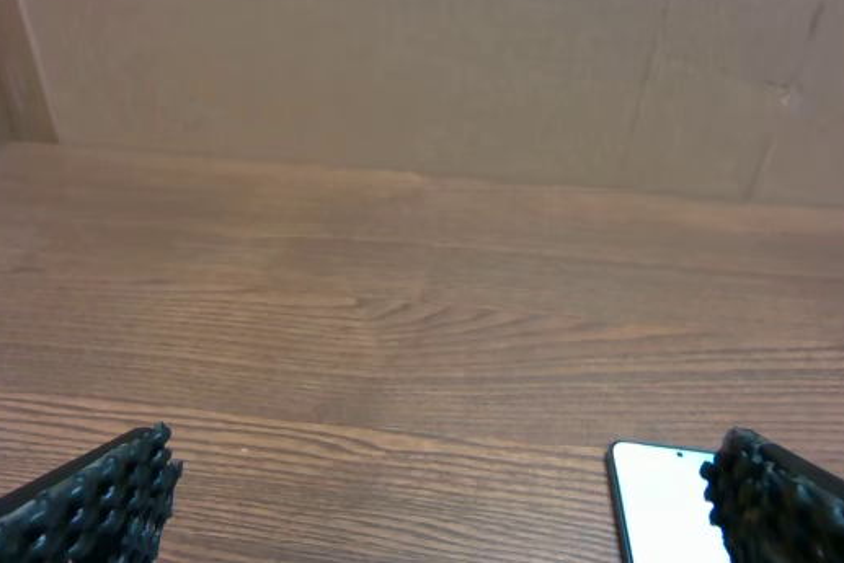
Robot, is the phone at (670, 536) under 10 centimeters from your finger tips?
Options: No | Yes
No

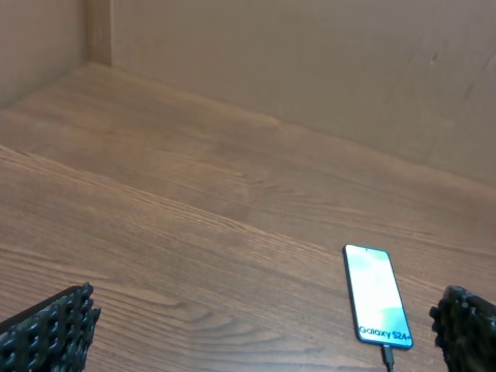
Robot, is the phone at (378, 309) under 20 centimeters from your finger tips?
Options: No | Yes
No

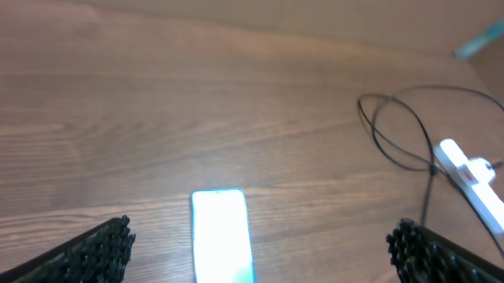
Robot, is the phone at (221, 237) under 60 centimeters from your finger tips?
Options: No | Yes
Yes

